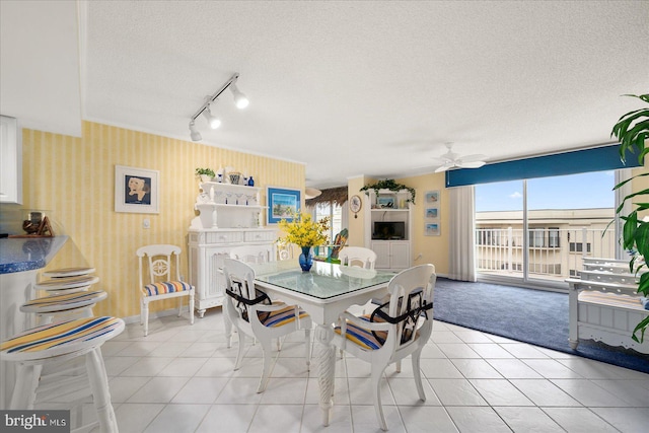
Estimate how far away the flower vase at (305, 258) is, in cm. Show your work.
Edge pixels: (305, 246), (305, 272)
Actual size ≈ 23.0 cm
Apparent size = 272 - 246 = 26 px
Focal length ≈ 260 px
Distance from the camera = focal length * actual size / apparent size = 260 * 23.0 / 26 = 230.0 cm
